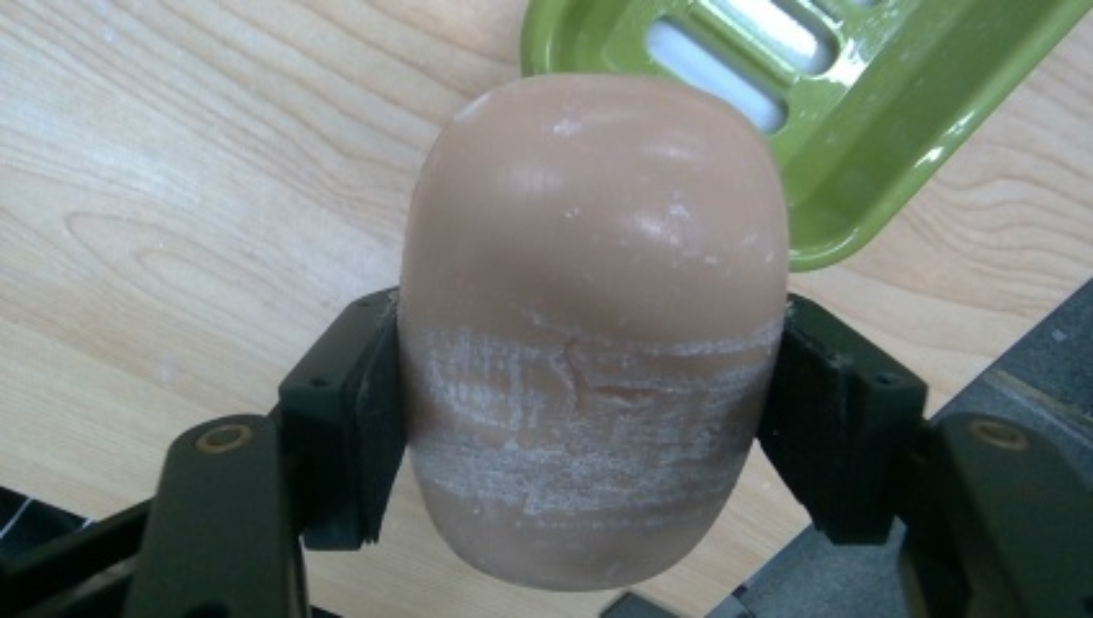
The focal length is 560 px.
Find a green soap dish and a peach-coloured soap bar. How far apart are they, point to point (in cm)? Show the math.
Green soap dish: pixel (867, 81), depth ~ 14.0 cm
Peach-coloured soap bar: pixel (594, 297), depth ~ 6.7 cm
Offset in the image plane ~ 9.4 cm
Depth offset = 14.0 - 6.7 = 7.3 cm
Straight-line distance = sqrt(offset in the image plane**2 + depth offset**2) = sqrt(9.4**2 + 7.3**2) = 11.9 cm
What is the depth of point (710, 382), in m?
0.07
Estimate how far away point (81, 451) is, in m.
0.21
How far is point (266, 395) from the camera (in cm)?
19.5
